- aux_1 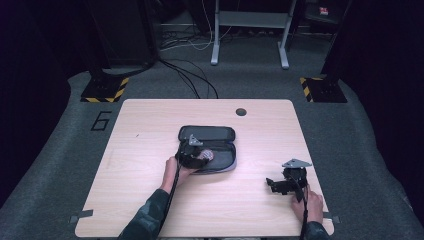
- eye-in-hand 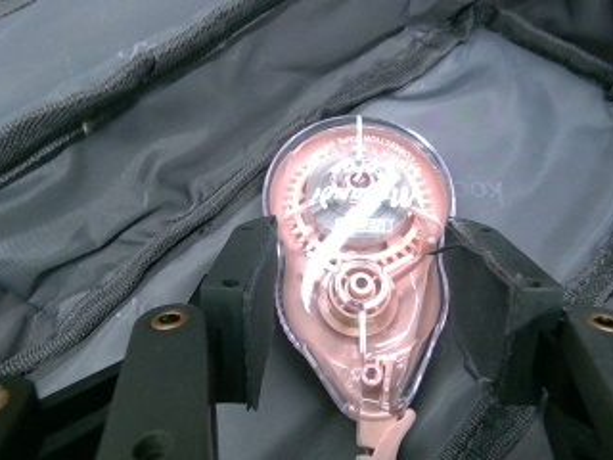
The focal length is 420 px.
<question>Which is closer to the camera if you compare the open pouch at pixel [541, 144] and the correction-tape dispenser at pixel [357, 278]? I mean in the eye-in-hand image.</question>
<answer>correction-tape dispenser</answer>
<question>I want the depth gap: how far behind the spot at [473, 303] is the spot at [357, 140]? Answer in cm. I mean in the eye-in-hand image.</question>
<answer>3</answer>
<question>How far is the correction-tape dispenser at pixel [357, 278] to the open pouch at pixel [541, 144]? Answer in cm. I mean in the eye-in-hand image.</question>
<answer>9</answer>
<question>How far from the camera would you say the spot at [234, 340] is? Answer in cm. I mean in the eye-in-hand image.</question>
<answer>7</answer>
